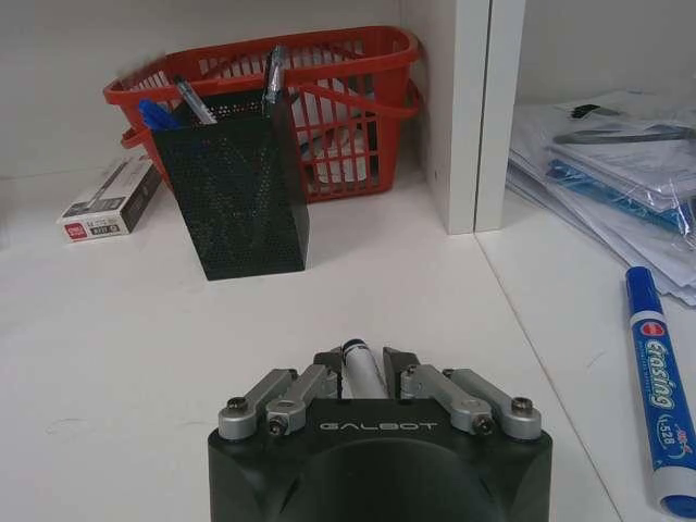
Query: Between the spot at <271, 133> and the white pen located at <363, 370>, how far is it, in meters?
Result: 0.14 m.
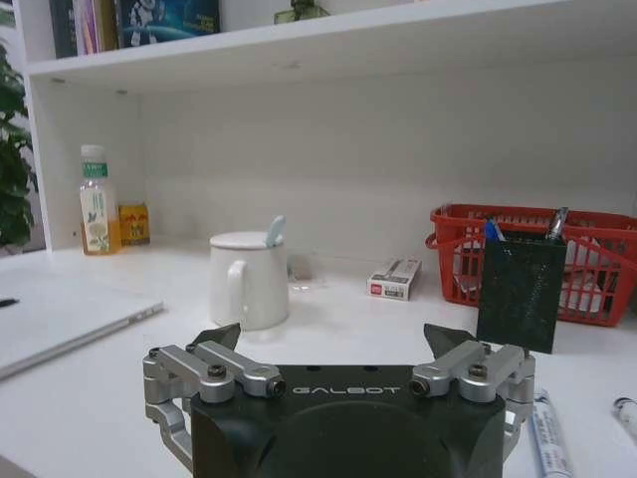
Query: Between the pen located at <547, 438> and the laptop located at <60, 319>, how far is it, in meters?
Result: 0.46 m.
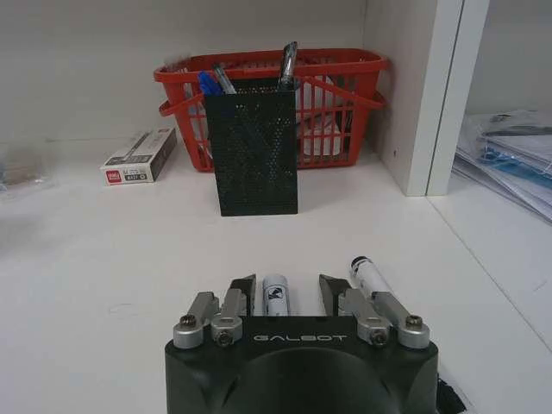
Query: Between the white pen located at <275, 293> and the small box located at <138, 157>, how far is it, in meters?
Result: 0.28 m.
